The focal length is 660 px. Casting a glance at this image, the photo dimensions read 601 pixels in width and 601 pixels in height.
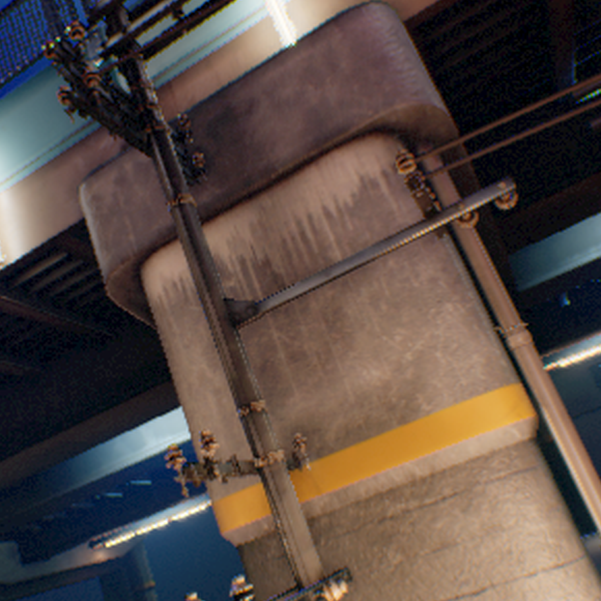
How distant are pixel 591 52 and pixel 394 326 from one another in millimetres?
6230

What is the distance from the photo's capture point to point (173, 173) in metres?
5.47

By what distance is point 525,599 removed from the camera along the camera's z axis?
5552 mm

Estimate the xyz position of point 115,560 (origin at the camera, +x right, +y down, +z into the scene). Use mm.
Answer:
(-11823, 16522, 40498)

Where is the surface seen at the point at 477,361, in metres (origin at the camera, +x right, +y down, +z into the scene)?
(1.57, 0.56, 6.07)

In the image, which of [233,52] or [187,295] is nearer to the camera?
[187,295]

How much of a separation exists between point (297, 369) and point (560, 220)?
22.7 feet

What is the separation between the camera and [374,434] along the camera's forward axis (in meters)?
6.20

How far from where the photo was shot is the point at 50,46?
205 inches

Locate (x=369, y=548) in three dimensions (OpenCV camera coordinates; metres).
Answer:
(0.62, 2.29, 6.06)

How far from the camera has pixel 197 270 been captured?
5.18 m

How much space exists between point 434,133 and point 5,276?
6350 mm

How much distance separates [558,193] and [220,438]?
658 cm

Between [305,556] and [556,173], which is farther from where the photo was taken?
[556,173]

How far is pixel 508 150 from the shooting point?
34.7ft

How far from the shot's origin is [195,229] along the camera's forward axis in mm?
5308

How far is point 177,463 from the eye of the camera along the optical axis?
13.5ft

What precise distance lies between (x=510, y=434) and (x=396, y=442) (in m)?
0.98

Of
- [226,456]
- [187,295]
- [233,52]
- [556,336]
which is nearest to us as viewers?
[226,456]

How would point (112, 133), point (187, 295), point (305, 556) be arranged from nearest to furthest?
point (305, 556) < point (112, 133) < point (187, 295)

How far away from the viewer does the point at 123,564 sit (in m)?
41.0

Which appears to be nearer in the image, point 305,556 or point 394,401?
point 305,556

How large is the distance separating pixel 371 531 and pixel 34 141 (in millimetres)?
7161
